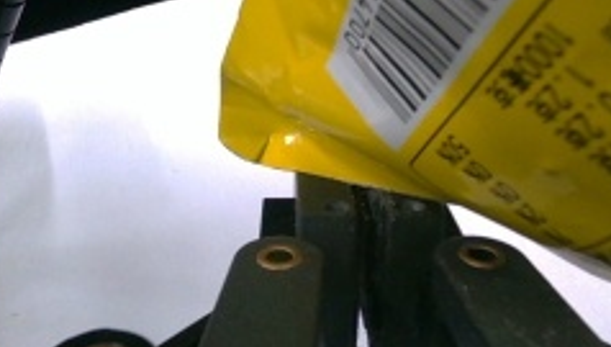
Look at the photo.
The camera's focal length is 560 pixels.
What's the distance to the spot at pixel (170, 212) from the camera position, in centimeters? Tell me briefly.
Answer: The spot at pixel (170, 212) sits about 25.2 cm away.
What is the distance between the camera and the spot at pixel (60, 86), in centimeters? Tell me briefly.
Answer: Roughly 31.2 cm.
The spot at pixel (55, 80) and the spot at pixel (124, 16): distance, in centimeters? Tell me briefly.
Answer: Best guess: 6.5 cm.
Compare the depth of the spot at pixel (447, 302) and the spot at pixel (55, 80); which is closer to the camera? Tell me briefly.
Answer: The spot at pixel (447, 302) is nearer.
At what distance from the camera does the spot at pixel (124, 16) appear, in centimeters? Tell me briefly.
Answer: I'd estimate 35.0 cm.
